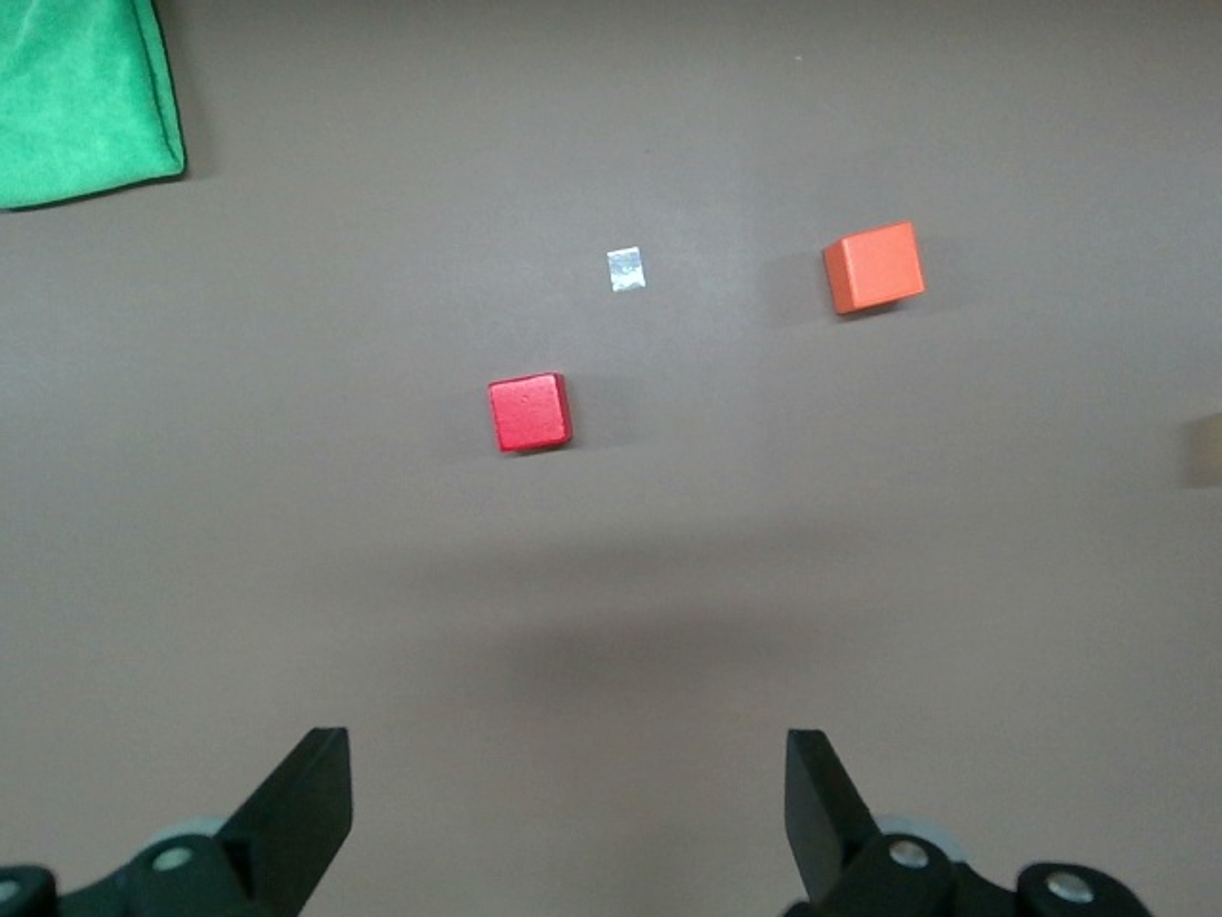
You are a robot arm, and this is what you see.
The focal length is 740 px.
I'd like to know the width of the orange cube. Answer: 6.3 cm
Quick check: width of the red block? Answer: 5.3 cm
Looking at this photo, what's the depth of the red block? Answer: 52.3 cm
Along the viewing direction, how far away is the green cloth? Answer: 51.6 cm
